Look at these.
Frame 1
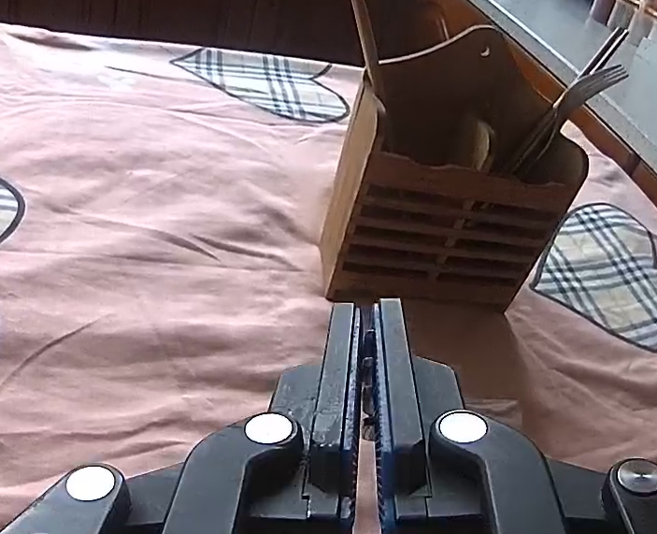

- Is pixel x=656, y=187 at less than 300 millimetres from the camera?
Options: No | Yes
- No
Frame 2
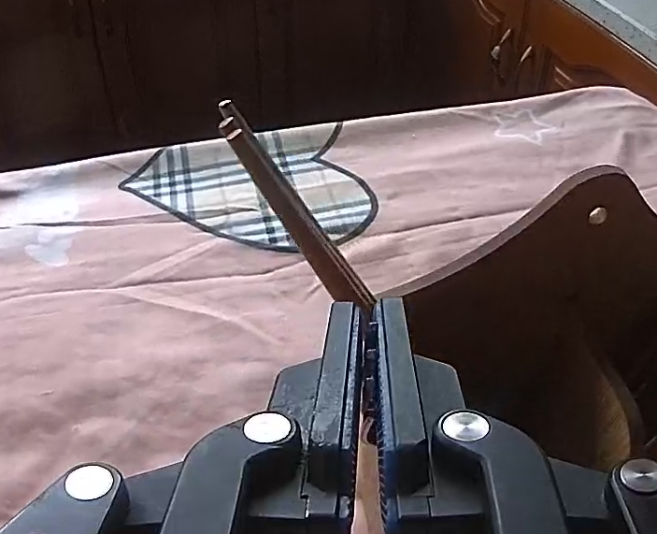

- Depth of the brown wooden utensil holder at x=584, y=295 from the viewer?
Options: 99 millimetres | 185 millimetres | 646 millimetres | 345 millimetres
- 185 millimetres
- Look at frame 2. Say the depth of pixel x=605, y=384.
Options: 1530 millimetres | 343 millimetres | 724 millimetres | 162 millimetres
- 162 millimetres
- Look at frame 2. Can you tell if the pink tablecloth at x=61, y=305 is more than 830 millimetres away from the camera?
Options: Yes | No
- No
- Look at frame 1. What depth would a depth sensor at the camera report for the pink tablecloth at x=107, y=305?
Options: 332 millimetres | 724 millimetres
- 332 millimetres
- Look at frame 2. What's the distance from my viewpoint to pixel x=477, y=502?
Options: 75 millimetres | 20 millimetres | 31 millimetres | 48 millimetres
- 75 millimetres
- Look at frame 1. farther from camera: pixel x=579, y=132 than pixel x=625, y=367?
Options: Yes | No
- Yes
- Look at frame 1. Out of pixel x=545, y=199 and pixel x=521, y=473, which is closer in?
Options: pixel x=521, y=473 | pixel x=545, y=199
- pixel x=521, y=473
